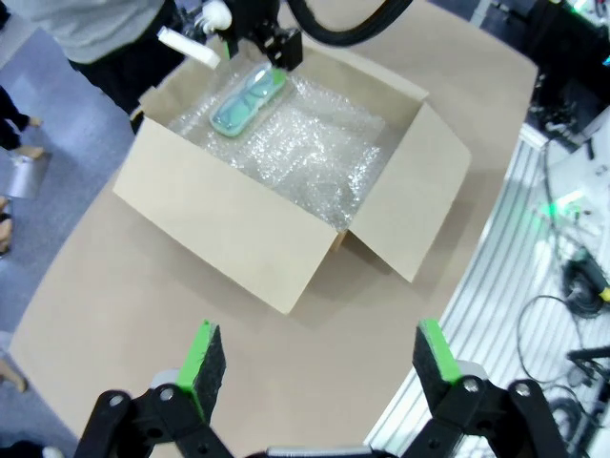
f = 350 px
Relative to the point at column 251, row 422, the point at column 185, row 116 is further back by 116 millimeters.
